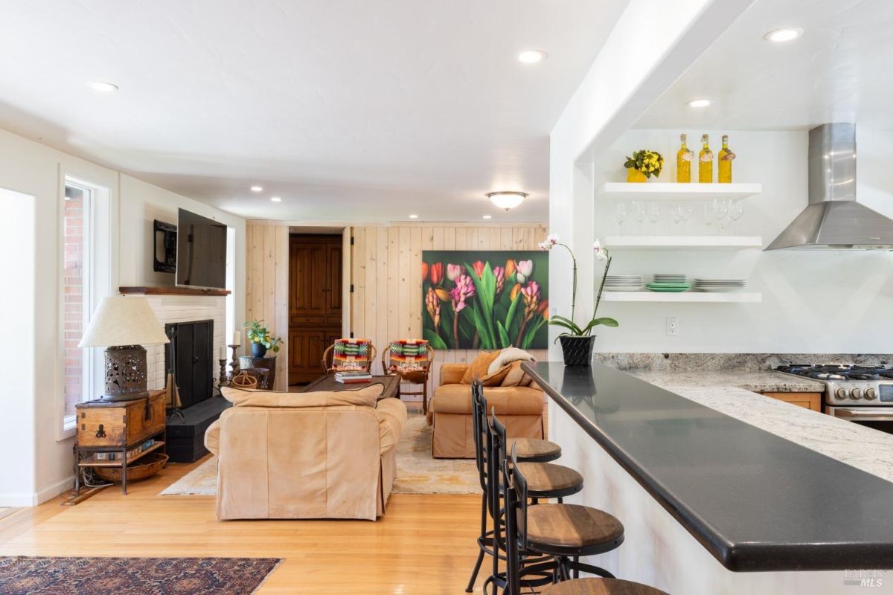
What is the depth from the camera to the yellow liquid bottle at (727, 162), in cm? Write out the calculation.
Opposite edges: (727, 135), (722, 183)
True size across the view ≈ 28.8 cm
Size in the image = √((727 - 722)² + (183 - 135)²) = 48 px
Focal length ≈ 580 px
Depth = focal length · true size / size in the image = 580 · 28.8 / 48 = 348.0 cm
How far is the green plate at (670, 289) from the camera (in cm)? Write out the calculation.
Opposite edges: (647, 288), (689, 289)
True size across the view ≈ 25.6 cm
Size in the image = √((689 - 647)² + (289 - 288)²) = 42 px
Depth = focal length · true size / size in the image = 580 · 25.6 / 42 = 353.5 cm
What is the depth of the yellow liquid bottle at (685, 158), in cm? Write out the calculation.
Opposite edges: (685, 133), (683, 183)
True size across the view ≈ 29.5 cm
Size in the image = √((685 - 683)² + (183 - 133)²) = 50 px
Depth = focal length · true size / size in the image = 580 · 29.5 / 50 = 342.2 cm
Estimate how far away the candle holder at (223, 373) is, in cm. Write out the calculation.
Opposite edges: (223, 358), (221, 387)
True size across the view ≈ 32.2 cm
Size in the image = √((223 - 221)² + (387 - 358)²) = 29 px
Depth = focal length · true size / size in the image = 580 · 32.2 / 29 = 644.0 cm
